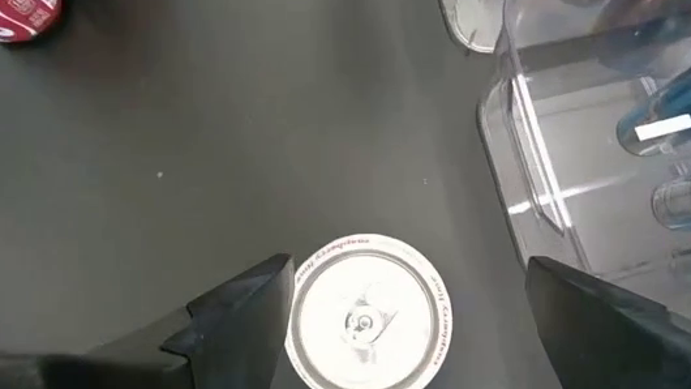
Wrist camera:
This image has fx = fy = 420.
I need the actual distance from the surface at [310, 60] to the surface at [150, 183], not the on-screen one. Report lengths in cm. 14.2
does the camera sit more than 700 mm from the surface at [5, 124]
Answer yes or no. No.
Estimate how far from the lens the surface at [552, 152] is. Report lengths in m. 0.281
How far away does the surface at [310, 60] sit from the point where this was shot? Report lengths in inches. 12.2
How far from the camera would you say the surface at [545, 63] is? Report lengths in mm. 294
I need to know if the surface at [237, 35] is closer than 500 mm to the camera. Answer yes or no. Yes.
